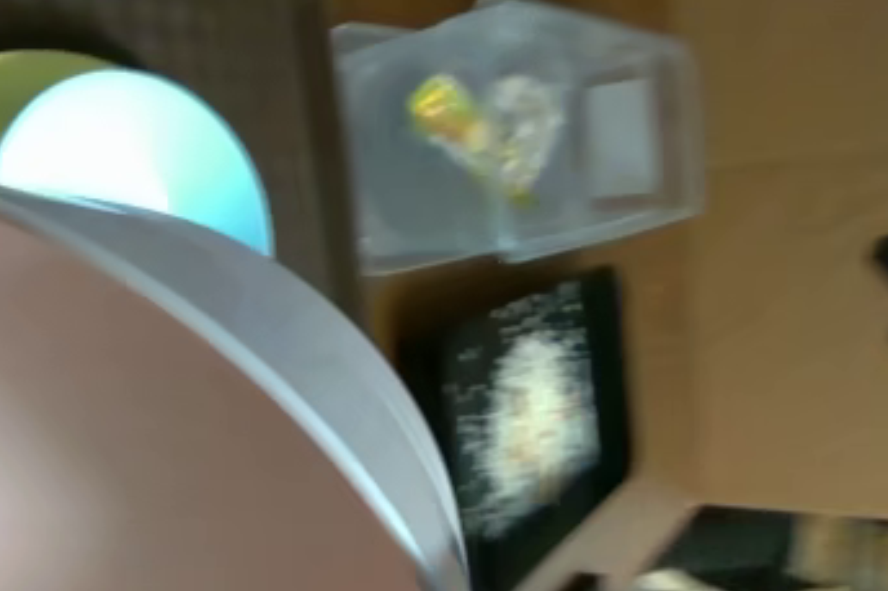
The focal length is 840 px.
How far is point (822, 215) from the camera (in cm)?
90.9
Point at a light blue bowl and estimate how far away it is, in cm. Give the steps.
Pixel: (114, 140)
Endpoints: (22, 116), (257, 177)
Size in pixels = sqrt((257 - 22)**2 + (177 - 116)**2) = 243 px
Actual size ~ 9.2 cm
Distance = focal length * actual size / size in pixels = 840 * 9.2 / 243 = 31.8 cm
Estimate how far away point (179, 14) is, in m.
0.375
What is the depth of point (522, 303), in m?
0.638
